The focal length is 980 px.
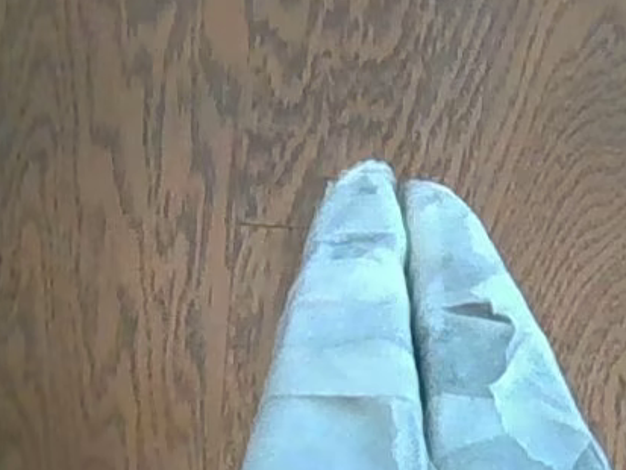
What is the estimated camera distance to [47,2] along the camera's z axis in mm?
549

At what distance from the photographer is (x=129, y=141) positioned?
0.557 meters

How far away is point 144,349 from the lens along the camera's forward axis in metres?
0.567

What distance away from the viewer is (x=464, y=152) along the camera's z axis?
560 millimetres

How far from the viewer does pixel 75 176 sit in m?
0.558

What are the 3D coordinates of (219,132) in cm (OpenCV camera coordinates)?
(-5.3, -5.8, 55.7)

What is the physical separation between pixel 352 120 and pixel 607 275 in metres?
0.173

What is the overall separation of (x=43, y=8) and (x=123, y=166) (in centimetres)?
9.9

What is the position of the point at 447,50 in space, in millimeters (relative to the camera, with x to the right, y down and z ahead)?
(76, -104, 555)

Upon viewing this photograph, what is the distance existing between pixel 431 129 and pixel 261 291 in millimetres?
135

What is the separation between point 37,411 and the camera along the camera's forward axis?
0.569 meters

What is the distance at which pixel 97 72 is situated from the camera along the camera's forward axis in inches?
21.77

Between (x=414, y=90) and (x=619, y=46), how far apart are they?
11.9cm

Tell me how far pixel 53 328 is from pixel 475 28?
29.7 centimetres

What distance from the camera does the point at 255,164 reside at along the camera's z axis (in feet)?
1.834

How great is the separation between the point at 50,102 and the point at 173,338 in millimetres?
152

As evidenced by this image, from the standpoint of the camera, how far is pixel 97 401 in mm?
569

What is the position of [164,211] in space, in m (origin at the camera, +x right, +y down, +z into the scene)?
(-0.085, -0.013, 0.560)
